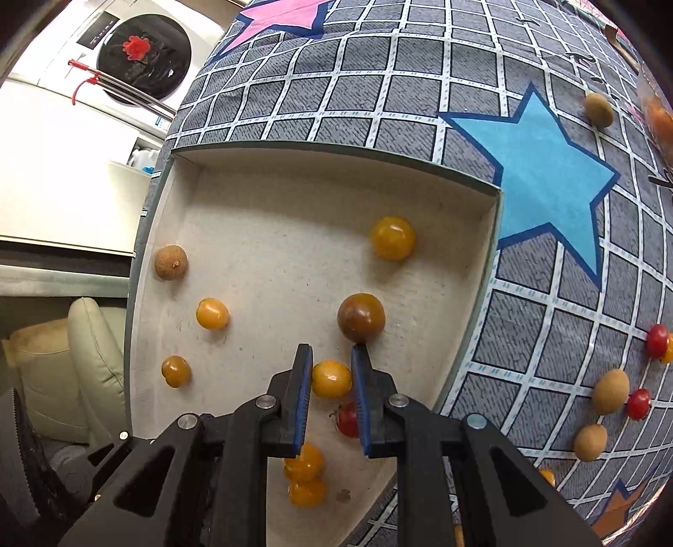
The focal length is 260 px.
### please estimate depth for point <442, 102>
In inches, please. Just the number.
4.5

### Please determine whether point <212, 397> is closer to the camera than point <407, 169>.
no

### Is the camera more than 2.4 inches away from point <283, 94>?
yes

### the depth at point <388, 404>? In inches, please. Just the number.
3.0

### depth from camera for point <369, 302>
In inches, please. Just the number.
4.4

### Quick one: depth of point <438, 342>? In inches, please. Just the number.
4.5

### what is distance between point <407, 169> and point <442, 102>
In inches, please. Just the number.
2.9

